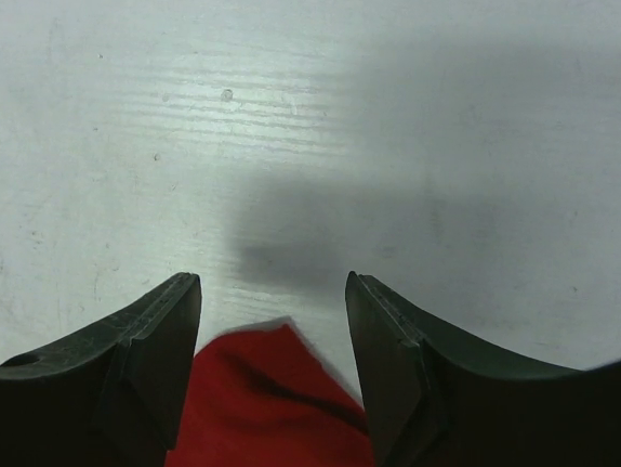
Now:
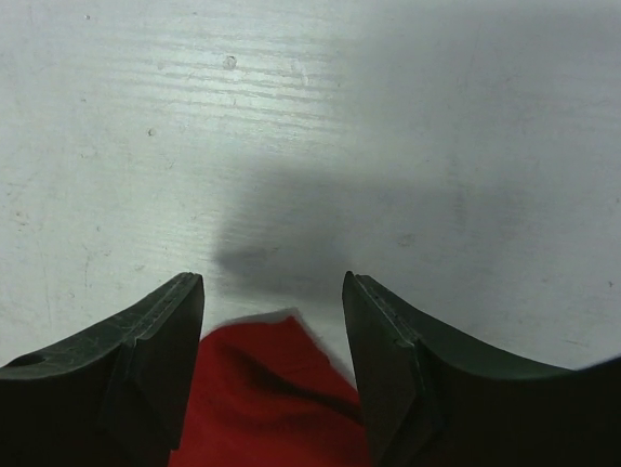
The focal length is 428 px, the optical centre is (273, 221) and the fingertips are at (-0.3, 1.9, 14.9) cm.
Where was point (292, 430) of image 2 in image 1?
[289, 433]
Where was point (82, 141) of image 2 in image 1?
[94, 166]
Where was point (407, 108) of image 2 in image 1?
[385, 134]
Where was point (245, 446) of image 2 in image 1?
[243, 450]
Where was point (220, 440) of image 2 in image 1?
[219, 444]
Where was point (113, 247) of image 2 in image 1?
[120, 263]
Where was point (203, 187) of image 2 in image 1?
[204, 207]
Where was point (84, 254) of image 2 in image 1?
[94, 269]
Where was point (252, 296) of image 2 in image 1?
[248, 305]
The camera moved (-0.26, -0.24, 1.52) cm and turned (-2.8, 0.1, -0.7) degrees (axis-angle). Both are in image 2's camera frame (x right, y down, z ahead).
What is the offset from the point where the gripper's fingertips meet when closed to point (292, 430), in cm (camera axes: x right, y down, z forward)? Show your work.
Same point in image 1: (289, 433)
Lens distortion: small
Corrected for the turn = (289, 433) rotated by (2.8, -0.1, 0.7) degrees = (285, 408)
Parallax in y = 408 - 430 = -22 px
Pixels from centre = 408 - 221 = 187 px
Depth = (focal length * move down - pixels from centre * move ahead) / parallax = (428 * (-0.24) - 187 * 1.52) / (-22) = (-102.72 - 284.24) / (-22) = -386.96 / (-22) = 17.6 cm
Right of the camera = (x - centre x) * depth / focal length = (292 - 273) * 17.6 / 428 = 0.8 cm
Down from the camera = (y - centre y) * depth / focal length = (430 - 221) * 17.6 / 428 = 8.6 cm
Offset = (right, down, depth) - fingertips = (0.8, 8.6, 17.6) - (-0.3, 1.9, 14.9) = (1.1, 6.7, 2.7) cm
Between the fingers? no
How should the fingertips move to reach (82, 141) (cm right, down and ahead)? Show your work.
Same point in image 1: (94, 166)
Lens distortion: small, but there's too little parallax to triangulate reliably
Depth: about 16.2 cm
Right of the camera = (x - centre x) * depth / focal length = (82 - 273) * 16.2 / 428 = -7.2 cm
Down from the camera = (y - centre y) * depth / focal length = (141 - 221) * 16.2 / 428 = -3.0 cm
Offset = (right, down, depth) - fingertips = (-7.2, -3.0, 16.2) - (-0.3, 1.9, 14.9) = (-6.9, -4.9, 1.3) cm
Between the fingers? no
